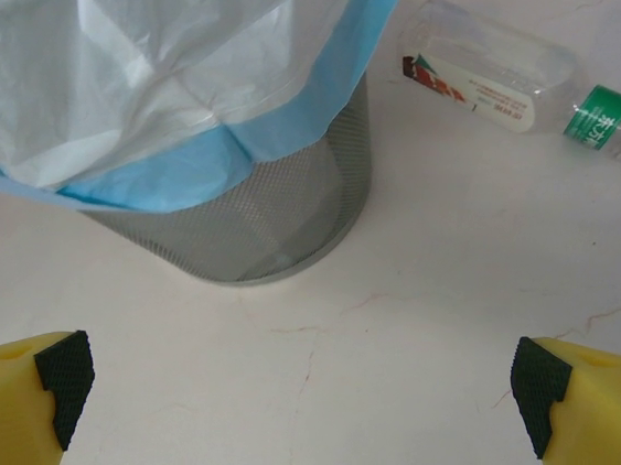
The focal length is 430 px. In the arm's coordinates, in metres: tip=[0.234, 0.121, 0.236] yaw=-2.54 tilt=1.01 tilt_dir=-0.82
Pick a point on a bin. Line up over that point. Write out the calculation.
Bin: pixel (265, 212)
Where the gripper would land: (378, 417)
Gap right in the image ≈ -0.047 m
Gap up in the image ≈ 0.100 m
Image right, in the arm's axes = (cos(yaw), sin(yaw)) = (cos(-2.54), sin(-2.54)) = (-0.824, -0.566)
Image up, in the arm's axes = (-sin(yaw), cos(yaw)) = (0.566, -0.824)
Move = gap right · image right + gap up · image up = -0.047 · (-0.824, -0.566) + 0.100 · (0.566, -0.824) = (0.095, -0.056) m
New position = tip + move = (0.234, 0.121) + (0.095, -0.056) = (0.329, 0.065) m
Distance to move = √(0.095² + (-0.056)²) = 0.110 m
Lined up already (within 0.02 m)? 0.110 ≥ 0.02, so no
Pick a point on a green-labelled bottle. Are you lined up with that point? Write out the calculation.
Green-labelled bottle: pixel (496, 85)
Where the gripper would land: (378, 417)
Gap right in the image ≈ 0.112 m
Gap up in the image ≈ 0.219 m
Image right, in the arm's axes = (cos(yaw), sin(yaw)) = (cos(-2.54), sin(-2.54)) = (-0.824, -0.566)
Image up, in the arm's axes = (-sin(yaw), cos(yaw)) = (0.566, -0.824)
Move = gap right · image right + gap up · image up = 0.112 · (-0.824, -0.566) + 0.219 · (0.566, -0.824) = (0.032, -0.244) m
New position = tip + move = (0.234, 0.121) + (0.032, -0.244) = (0.266, -0.123) m
Distance to move = √(0.032² + (-0.244)²) = 0.246 m
Lined up (within 0.02 m)? 0.246 ≥ 0.02, so no
